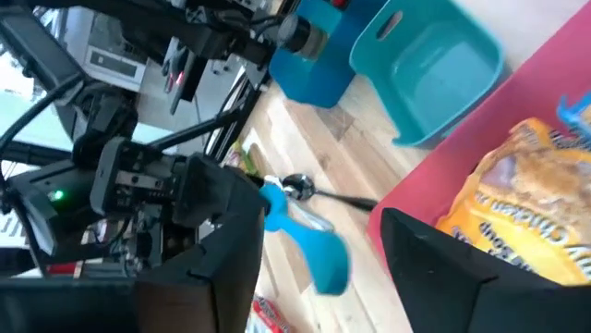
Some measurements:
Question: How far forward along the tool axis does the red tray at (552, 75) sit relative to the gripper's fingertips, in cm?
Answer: 10 cm

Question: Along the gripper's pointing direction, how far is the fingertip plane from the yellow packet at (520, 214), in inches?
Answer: 3 in

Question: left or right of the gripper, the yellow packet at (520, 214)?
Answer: right

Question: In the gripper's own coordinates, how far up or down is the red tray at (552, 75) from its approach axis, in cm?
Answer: up 4 cm

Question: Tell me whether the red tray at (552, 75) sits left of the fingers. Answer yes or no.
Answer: no

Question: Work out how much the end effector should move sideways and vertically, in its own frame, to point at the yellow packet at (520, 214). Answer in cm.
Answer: right 13 cm and down 4 cm

